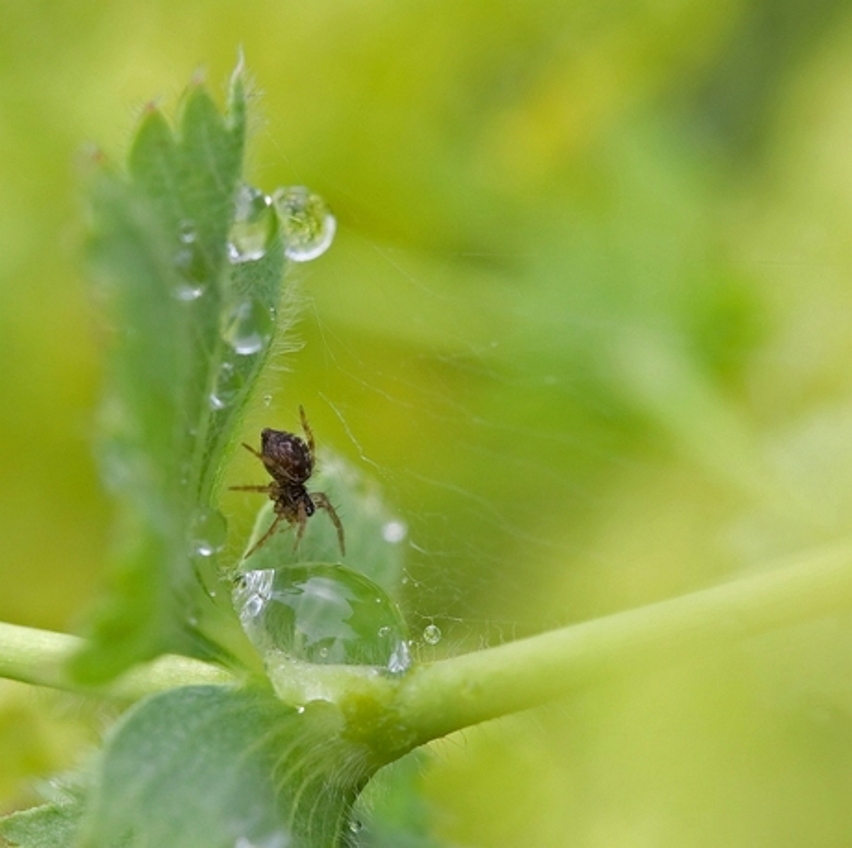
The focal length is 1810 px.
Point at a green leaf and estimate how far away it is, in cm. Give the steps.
Position in the image: (173, 369)
Endpoints: (145, 658), (200, 86)
Span in the image = √((200 - 145)² + (658 - 86)²) = 575 px
Real span ≈ 1.3 cm
Distance from the camera = focal length · real span / span in the image = 1810 · 1.3 / 575 = 4.1 cm
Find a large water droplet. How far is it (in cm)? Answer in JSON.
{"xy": [321, 617], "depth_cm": 5.0}
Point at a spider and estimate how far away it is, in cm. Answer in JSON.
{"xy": [289, 482], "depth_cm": 5.7}
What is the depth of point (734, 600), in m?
0.046
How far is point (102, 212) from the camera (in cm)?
4.0
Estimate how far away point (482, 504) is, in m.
0.085
